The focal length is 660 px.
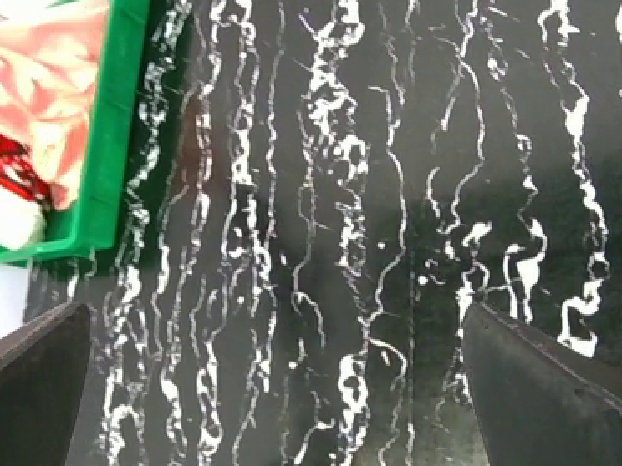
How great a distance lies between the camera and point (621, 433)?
84 mm

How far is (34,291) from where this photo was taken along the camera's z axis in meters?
0.853

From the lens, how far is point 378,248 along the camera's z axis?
20.68 inches

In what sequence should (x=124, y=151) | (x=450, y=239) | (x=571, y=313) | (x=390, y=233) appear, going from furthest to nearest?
(x=124, y=151) > (x=390, y=233) > (x=450, y=239) > (x=571, y=313)

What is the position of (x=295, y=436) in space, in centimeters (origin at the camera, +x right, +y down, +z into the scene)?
(-1.3, 16.5, 52.9)

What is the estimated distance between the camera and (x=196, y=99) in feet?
2.400

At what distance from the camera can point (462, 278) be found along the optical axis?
0.473m

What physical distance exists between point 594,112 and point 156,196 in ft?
1.526

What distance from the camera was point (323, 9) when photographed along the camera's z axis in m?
0.638

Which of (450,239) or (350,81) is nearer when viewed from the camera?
(450,239)

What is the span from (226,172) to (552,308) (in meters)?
0.356

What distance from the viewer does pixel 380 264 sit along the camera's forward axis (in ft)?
1.707

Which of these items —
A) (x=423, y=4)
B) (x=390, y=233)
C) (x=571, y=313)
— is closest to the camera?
(x=571, y=313)

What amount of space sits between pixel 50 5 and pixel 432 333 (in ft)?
2.437

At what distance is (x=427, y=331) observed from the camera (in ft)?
1.575

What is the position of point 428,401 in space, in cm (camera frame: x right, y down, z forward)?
(8.3, 11.9, 46.5)

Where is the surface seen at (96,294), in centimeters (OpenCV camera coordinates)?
(-25.3, 7.3, 75.8)

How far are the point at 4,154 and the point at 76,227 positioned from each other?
175 mm

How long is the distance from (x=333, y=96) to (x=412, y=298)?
21.0 cm

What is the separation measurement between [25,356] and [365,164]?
0.460m

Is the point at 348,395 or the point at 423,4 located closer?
the point at 348,395

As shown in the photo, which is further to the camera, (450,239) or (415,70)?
(415,70)

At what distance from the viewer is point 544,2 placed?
489 mm
